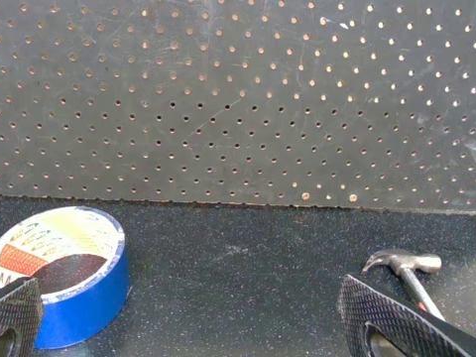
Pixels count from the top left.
- How far is the pegboard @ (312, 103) beyond where the jaws currently end, along the gripper axis? Answer in a sentence.
- The pegboard lies ahead of the gripper tips, along the gripper axis, by 230 millimetres.
- How far is the hammer beyond where the jaws currently end, along the gripper axis? Answer in a sentence.
- The hammer lies ahead of the gripper tips, along the gripper axis, by 139 millimetres.
- How far is the tape roll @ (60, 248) beyond where the jaws currently end, along the gripper axis? Answer in a sentence.
- The tape roll lies ahead of the gripper tips, along the gripper axis, by 136 millimetres.
- What lateral offset separates the hammer from the gripper's fingertips? Answer in a sentence.
- The lateral shift required before the jaws line up with the hammer is 175 millimetres right.
- Gripper needs to go left or right to reach the pegboard? Answer in a sentence.
- To grasp the pegboard, the jaws have to slide right.
- How far left or right should I steer the arm to line up with the tape roll? Answer in a sentence.
- The left/right displacement of the tape roll relative to the tool tip is 111 millimetres left.
